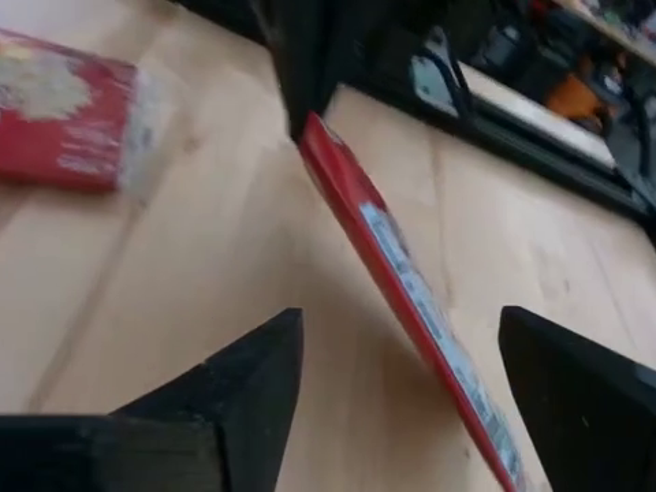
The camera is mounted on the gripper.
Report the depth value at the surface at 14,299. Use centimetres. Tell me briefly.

Close to 18.0 centimetres.

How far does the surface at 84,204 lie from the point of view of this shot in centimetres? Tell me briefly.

Maybe 21.7 centimetres.

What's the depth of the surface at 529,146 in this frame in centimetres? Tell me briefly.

It's 44.3 centimetres away.

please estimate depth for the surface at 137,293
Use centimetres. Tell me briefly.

Approximately 20.1 centimetres.

